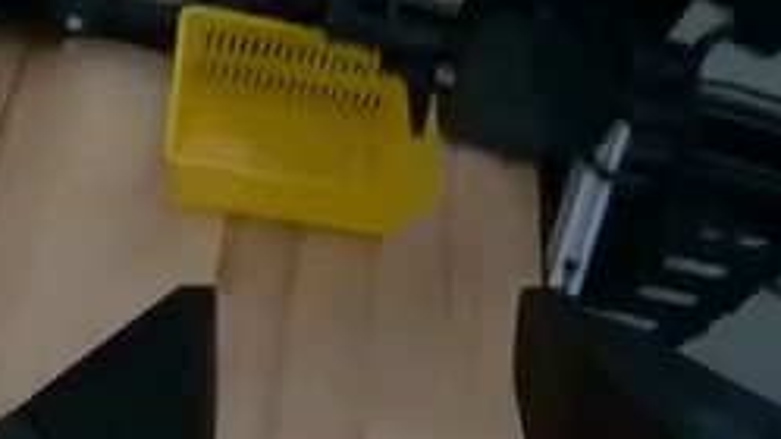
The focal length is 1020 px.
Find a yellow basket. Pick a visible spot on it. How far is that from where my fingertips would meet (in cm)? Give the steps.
Where the fingertips would meet: at (383, 344), depth ≈ 11.0 cm
Yellow basket: at (293, 145), depth ≈ 62.5 cm
Forward = object depth - fingertip depth = 62.5 - 11.0 = 51.5 cm
Right of the fingertips ≈ -0.8 cm
Down from the fingertips ≈ -3.2 cm
Straight-line distance = √(forward² + right² + down²) = √(51.5² + (-0.8)² + (-3.2)²) = 51.6 cm
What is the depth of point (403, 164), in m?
0.588
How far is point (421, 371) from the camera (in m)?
0.559
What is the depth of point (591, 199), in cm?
61.2
